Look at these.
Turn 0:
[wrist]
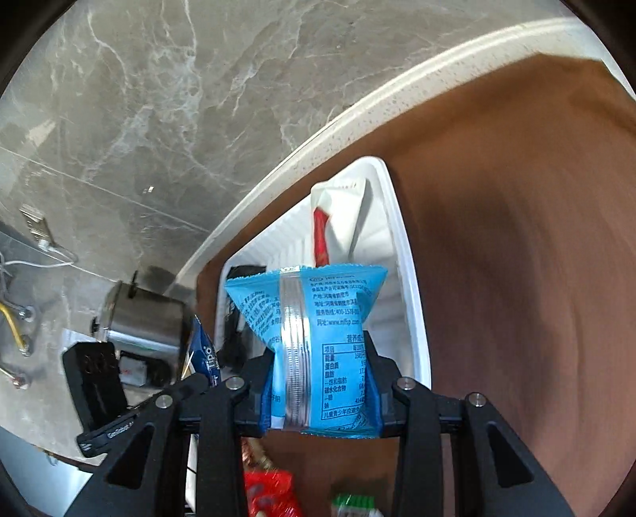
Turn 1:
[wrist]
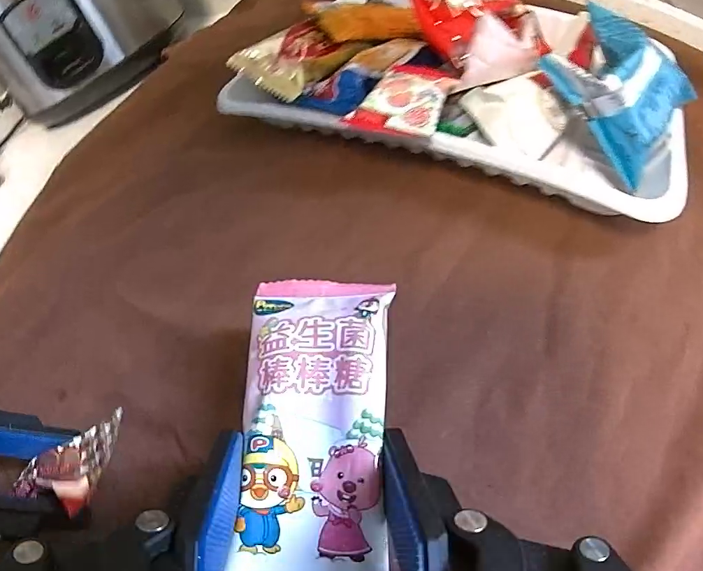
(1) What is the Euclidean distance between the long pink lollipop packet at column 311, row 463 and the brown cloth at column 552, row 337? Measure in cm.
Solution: roughly 10.4cm
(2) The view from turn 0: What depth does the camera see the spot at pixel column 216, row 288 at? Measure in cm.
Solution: roughly 37.8cm
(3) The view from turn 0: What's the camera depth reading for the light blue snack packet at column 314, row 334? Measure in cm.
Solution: roughly 8.4cm
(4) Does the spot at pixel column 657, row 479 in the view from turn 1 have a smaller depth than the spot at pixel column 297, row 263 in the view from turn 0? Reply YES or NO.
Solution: YES
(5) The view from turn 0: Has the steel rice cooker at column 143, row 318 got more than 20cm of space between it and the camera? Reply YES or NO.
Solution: YES
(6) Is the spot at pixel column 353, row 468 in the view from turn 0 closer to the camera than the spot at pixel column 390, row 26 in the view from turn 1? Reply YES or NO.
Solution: YES
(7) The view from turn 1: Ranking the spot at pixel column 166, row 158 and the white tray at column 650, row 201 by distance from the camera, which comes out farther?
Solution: the spot at pixel column 166, row 158
